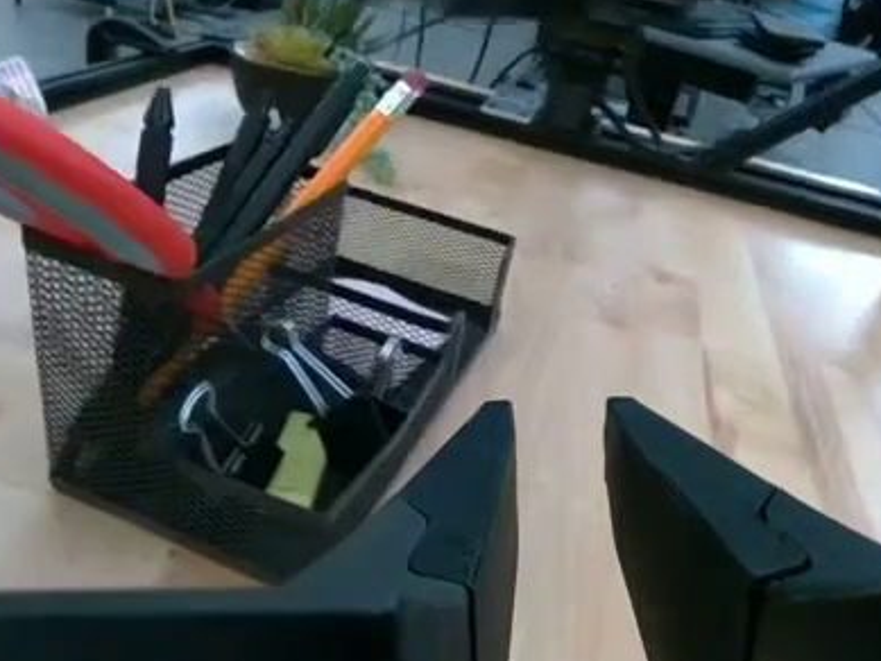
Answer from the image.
- Across and up/down, how far is the orange pencil at <361, 141> from where the TCP is pointing (centimetres)?
= 5.5 to the left, 1.8 up
- How far forward, along the gripper's axis, is the orange pencil at <361, 141> from the tips of the jaws (centimetres)?
= 16.9
